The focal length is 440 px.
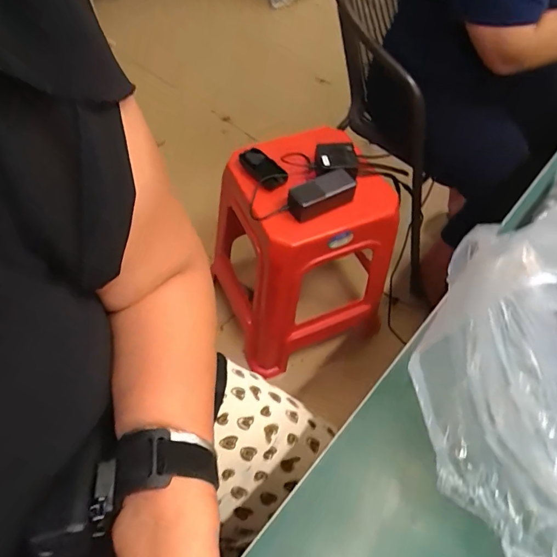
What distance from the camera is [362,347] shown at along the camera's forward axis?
1201 millimetres

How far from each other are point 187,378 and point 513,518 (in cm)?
23.2

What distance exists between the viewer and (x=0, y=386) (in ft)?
0.858

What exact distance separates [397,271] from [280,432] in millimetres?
870

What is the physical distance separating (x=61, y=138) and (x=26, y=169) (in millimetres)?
20

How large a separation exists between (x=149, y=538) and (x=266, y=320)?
79.7 centimetres

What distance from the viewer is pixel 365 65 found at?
101.5 cm

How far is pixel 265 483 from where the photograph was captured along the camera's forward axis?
1.605ft

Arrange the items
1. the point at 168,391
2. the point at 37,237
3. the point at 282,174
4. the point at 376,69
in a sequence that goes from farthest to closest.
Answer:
1. the point at 376,69
2. the point at 282,174
3. the point at 168,391
4. the point at 37,237

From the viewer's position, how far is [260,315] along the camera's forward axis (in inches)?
40.73

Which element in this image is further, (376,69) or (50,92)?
(376,69)

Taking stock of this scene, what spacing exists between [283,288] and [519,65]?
655 mm

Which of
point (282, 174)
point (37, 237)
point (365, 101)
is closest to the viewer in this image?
point (37, 237)

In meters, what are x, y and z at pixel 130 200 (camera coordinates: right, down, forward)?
(-0.086, -0.045, 0.254)

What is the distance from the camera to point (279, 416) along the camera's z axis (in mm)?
525

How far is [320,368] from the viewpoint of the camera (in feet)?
4.004

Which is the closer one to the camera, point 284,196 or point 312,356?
point 284,196

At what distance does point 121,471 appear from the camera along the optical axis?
0.249m

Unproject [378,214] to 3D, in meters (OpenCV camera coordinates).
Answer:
(0.196, -0.126, 0.861)

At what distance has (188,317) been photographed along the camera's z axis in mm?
316

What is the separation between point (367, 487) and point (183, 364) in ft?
0.625

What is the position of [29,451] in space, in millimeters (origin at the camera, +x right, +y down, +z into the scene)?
(-154, 107, 270)

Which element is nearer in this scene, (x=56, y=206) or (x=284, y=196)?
(x=56, y=206)
